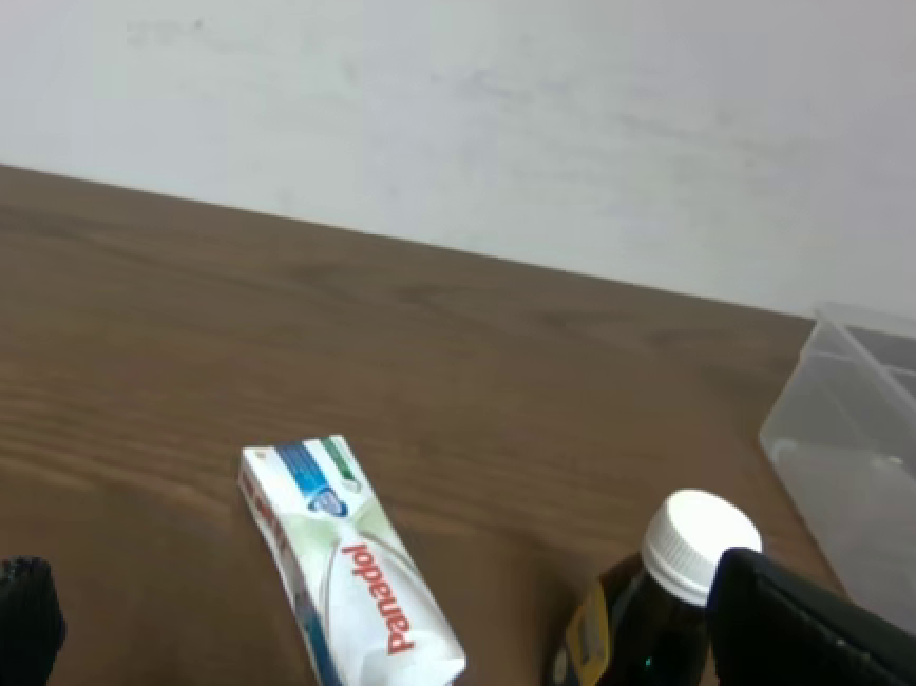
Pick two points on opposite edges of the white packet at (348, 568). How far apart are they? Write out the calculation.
Physical span ≈ 5.1 cm
Edge pixels: (285, 593), (403, 547)
Span in pixels = √((403 - 285)² + (593 - 547)²) = 127 px
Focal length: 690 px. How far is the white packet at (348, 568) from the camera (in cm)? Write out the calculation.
Distance from the camera = focal length · physical span / span in pixels = 690 · 5.1 / 127 = 27.7 cm
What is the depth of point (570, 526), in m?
0.357
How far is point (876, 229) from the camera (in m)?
0.595
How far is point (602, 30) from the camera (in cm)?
52.1
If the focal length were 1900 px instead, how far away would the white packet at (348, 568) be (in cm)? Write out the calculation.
Distance from the camera = focal length · physical span / span in pixels = 1900 · 5.1 / 127 = 76.3 cm
